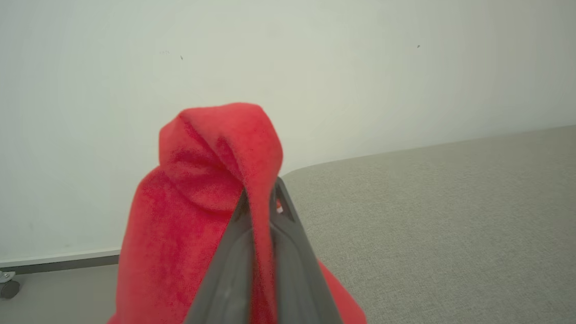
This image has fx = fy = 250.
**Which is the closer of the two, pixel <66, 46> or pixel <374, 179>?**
Pixel <374, 179>

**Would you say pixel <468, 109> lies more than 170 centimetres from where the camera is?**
No

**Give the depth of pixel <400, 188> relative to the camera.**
40.9 centimetres

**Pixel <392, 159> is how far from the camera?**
51.6 centimetres

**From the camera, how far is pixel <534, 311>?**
21.2 centimetres

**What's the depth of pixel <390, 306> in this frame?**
24.0 centimetres

